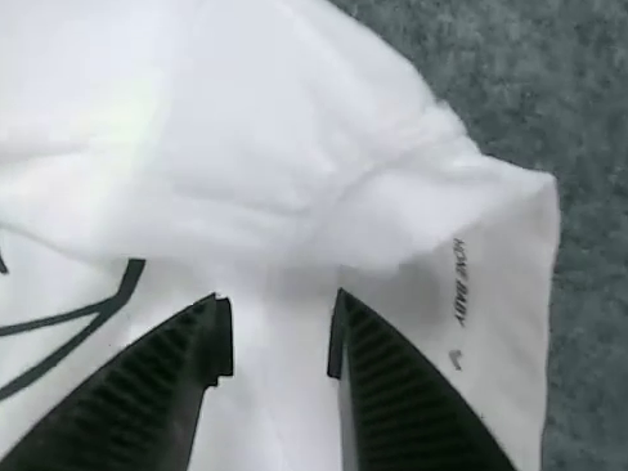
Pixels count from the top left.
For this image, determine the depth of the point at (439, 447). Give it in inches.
Its depth is about 3.5 in.
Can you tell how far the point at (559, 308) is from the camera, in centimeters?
17.4 cm, roughly.
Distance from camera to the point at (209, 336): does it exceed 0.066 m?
yep
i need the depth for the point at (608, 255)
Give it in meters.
Roughly 0.176 m.
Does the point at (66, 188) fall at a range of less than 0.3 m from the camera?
yep
